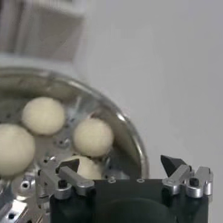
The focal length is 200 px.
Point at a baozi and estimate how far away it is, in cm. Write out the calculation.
Position in the image: (5, 148)
Endpoints: (0, 175), (10, 124)
Apparent span = √((10 − 0)² + (175 − 124)²) = 52 px
Real span ≈ 7.1 cm
Distance = focal length × real span / apparent span = 200 × 7.1 / 52 = 27.3 cm
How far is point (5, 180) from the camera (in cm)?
27.4
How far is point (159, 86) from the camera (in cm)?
59.6
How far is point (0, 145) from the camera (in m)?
0.264
